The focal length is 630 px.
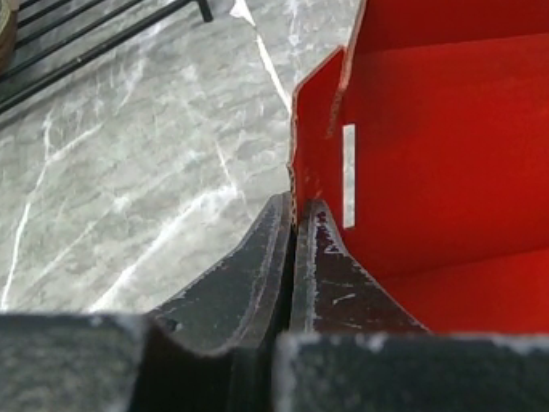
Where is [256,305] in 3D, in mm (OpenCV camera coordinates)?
(-2, 13, 87)

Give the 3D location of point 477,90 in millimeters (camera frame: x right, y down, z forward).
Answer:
(55, -31, 163)

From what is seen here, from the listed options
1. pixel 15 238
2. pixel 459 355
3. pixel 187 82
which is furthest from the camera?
pixel 187 82

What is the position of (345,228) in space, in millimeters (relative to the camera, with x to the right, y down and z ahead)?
(21, 6, 186)

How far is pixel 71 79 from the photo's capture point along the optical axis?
31.7cm

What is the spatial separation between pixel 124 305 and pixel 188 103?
99mm

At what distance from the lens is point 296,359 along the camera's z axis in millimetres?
34

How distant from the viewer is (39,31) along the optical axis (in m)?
0.320

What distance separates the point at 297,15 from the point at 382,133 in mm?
170

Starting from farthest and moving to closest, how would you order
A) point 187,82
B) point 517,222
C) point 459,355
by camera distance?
point 187,82 → point 517,222 → point 459,355

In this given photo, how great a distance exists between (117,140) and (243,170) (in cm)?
6.3

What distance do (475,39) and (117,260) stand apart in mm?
168

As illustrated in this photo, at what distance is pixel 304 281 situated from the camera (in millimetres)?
96

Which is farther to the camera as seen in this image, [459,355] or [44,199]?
[44,199]

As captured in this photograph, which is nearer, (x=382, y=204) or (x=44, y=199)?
(x=382, y=204)

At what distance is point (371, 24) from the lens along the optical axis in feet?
0.464

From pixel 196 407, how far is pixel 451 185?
14.7 cm

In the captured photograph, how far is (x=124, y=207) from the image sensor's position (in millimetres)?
272

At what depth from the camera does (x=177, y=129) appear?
0.950ft

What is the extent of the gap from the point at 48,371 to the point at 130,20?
1.052ft

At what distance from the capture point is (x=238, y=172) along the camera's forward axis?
27.2 centimetres

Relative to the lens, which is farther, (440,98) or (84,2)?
(84,2)

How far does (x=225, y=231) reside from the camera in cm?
25.8
